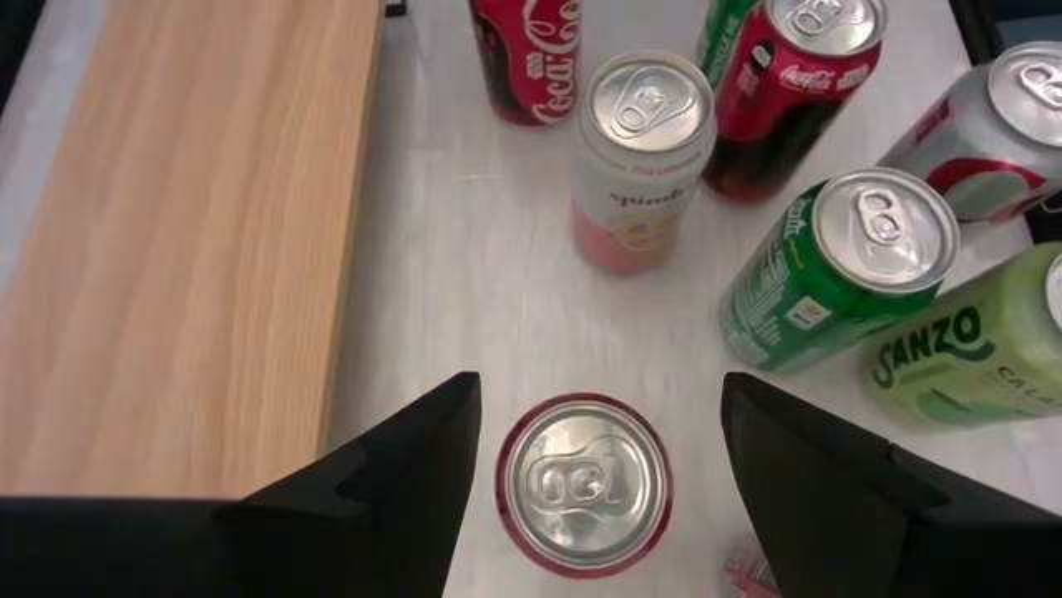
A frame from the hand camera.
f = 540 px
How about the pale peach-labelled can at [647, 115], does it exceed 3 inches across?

no

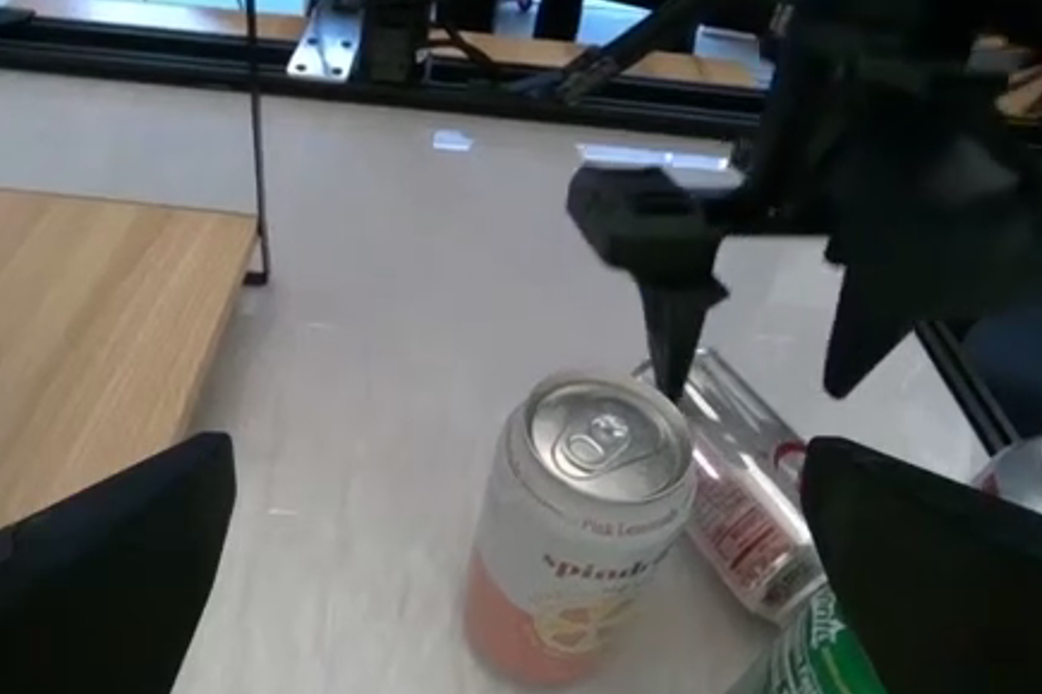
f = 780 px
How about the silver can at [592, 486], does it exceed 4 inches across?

no

